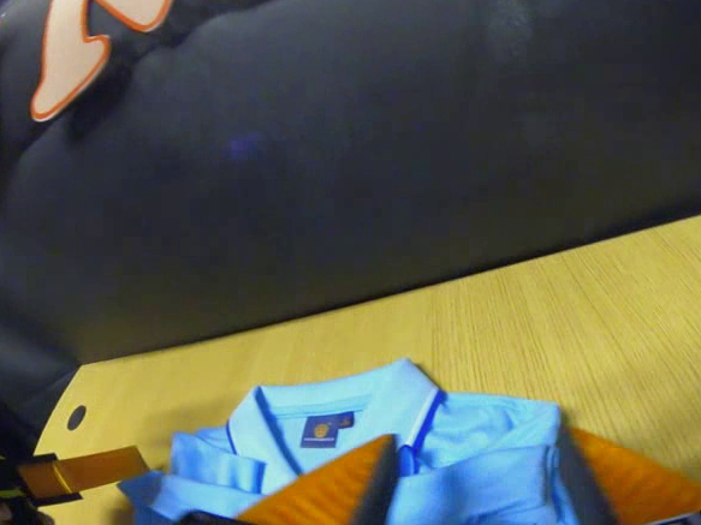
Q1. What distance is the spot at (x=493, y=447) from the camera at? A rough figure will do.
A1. Estimated at 7 inches.

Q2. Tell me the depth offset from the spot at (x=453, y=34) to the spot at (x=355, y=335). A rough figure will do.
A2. 4 inches farther.

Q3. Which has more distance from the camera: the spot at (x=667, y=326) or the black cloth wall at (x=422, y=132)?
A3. The black cloth wall at (x=422, y=132), by depth.

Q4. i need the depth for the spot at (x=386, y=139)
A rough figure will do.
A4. Roughly 11 inches from the viewpoint.

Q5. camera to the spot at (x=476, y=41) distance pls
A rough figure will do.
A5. Looks like 9 inches.

